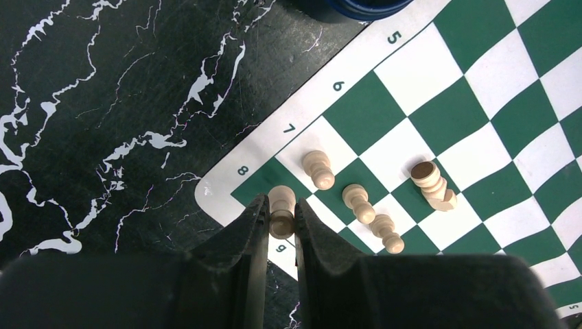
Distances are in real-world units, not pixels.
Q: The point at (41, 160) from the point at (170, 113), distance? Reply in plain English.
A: Straight-line distance, the point at (41, 160) to the point at (170, 113): 7.9 centimetres.
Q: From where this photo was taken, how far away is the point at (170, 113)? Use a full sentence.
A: The estimated depth of the point at (170, 113) from the camera is 16.2 centimetres.
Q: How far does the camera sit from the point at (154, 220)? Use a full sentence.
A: The depth of the point at (154, 220) is 18.9 centimetres.
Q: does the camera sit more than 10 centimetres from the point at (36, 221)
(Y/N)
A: Y.
